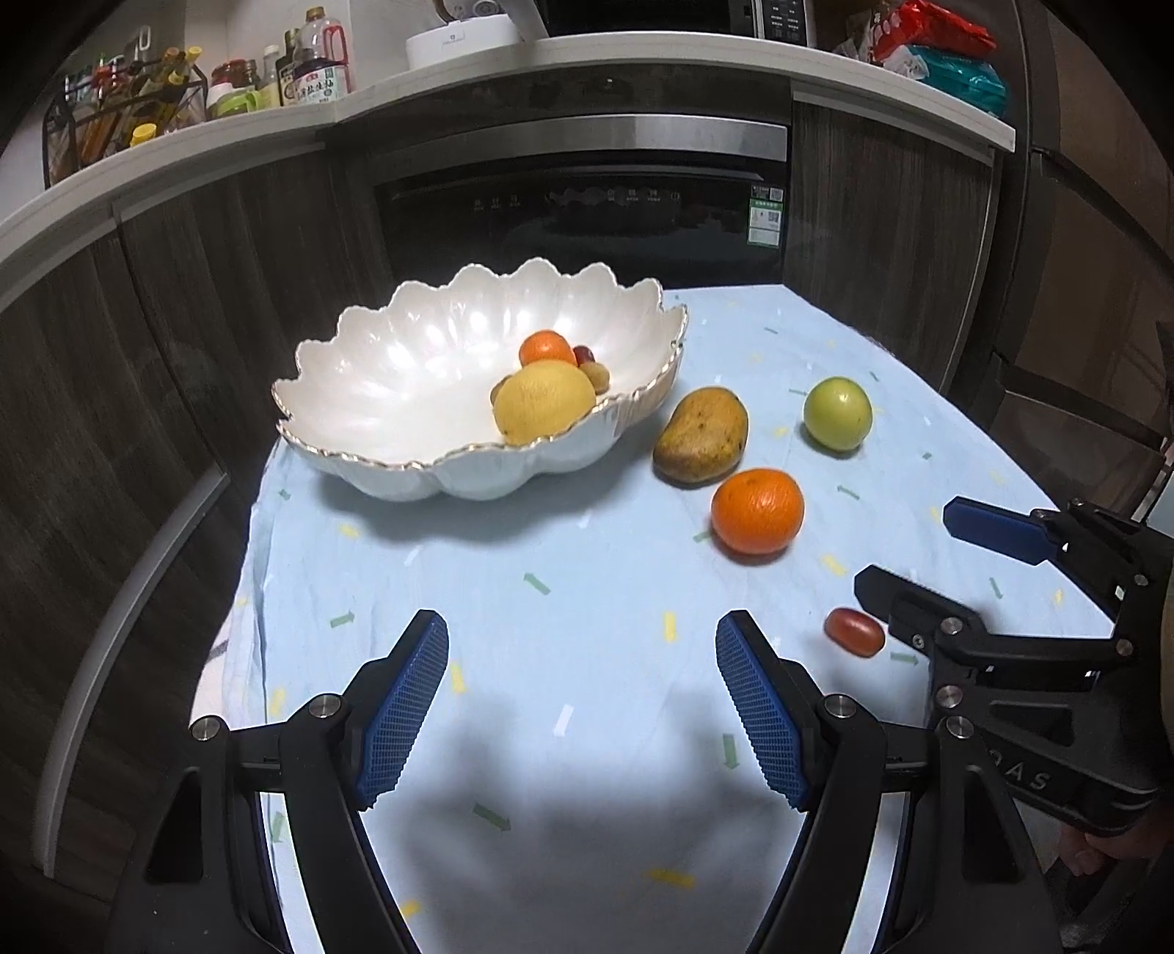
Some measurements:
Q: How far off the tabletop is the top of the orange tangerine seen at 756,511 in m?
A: 0.033 meters.
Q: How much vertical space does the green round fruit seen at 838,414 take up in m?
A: 0.044 meters.
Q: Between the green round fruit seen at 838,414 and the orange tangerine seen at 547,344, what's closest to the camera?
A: The green round fruit.
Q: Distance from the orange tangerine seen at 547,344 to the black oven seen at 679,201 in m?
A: 0.363 meters.
